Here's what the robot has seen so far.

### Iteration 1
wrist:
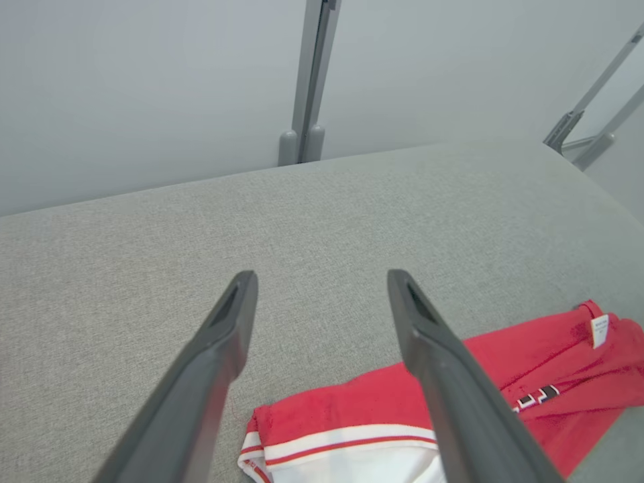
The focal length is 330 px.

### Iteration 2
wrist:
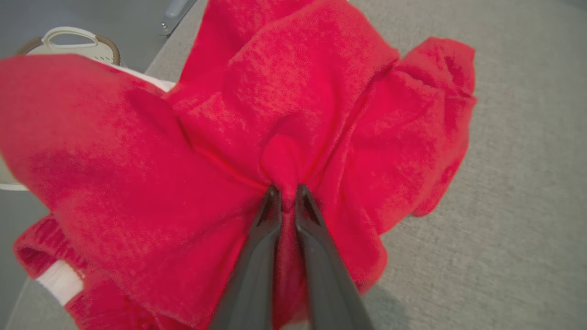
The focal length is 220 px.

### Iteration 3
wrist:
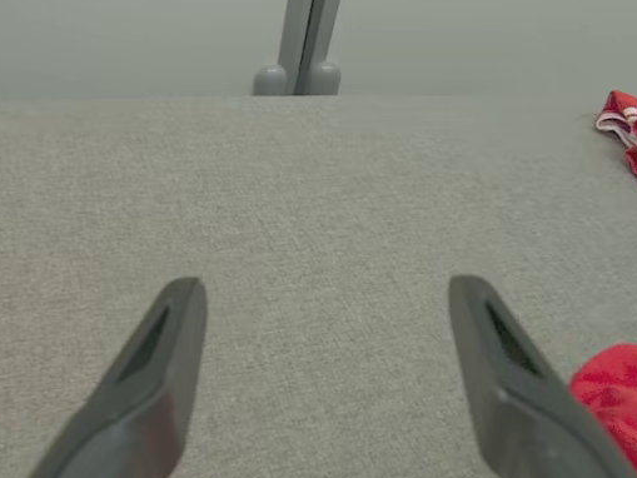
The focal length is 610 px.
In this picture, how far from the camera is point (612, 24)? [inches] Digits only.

33.2

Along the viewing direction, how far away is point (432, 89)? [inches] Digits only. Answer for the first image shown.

31.6

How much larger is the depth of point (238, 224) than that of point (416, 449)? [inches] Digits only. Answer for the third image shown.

3.1

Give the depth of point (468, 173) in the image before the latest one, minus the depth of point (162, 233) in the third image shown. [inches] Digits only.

-7.0

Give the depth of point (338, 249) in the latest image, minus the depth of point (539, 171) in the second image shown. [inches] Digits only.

7.4

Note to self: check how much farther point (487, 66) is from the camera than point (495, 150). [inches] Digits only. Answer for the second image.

0.8

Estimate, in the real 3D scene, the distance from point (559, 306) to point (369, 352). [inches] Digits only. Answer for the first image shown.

9.7

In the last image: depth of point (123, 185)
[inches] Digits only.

12.9

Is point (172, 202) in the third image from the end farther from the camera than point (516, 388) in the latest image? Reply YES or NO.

YES

